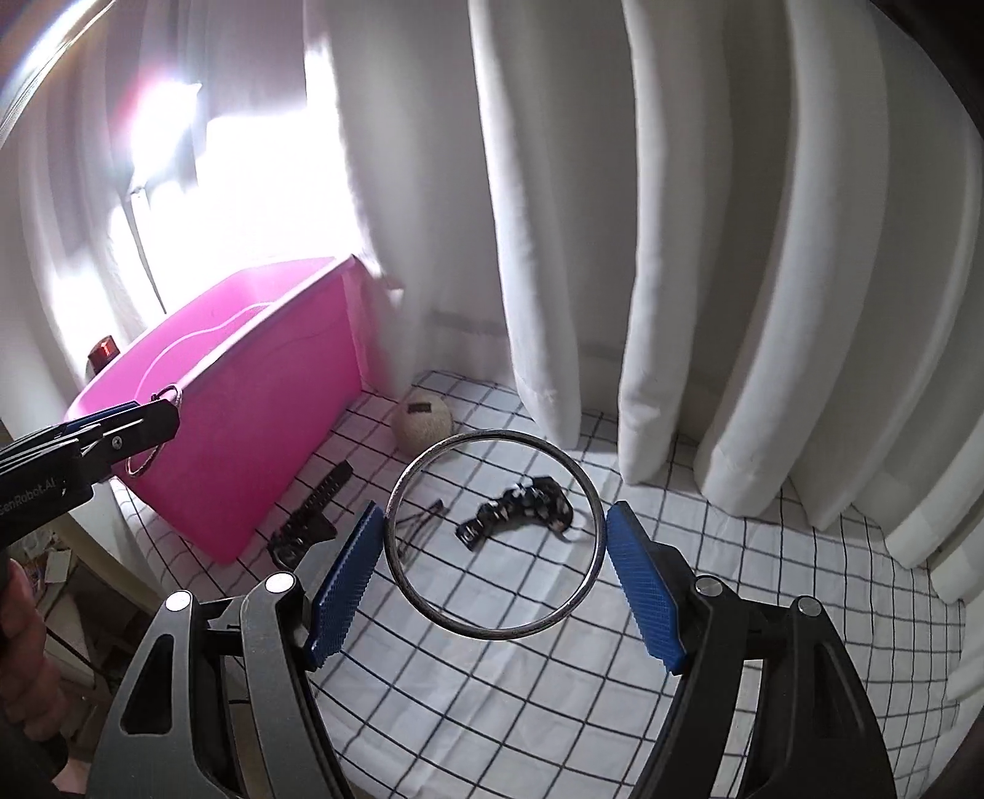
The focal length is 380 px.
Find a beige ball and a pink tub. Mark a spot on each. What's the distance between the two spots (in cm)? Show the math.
Beige ball: pixel (422, 423), depth ≈ 38.3 cm
Pink tub: pixel (261, 356), depth ≈ 28.9 cm
Gap in the image plane ≈ 14.7 cm
Depth gap = 38.3 - 28.9 = 9.4 cm
Total distance = sqrt(gap in the image plane^2 + depth gap^2) = sqrt(14.7^2 + 9.4^2) = 17.4 cm
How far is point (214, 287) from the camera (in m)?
0.403
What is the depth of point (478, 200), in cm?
33.7
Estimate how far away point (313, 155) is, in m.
0.379
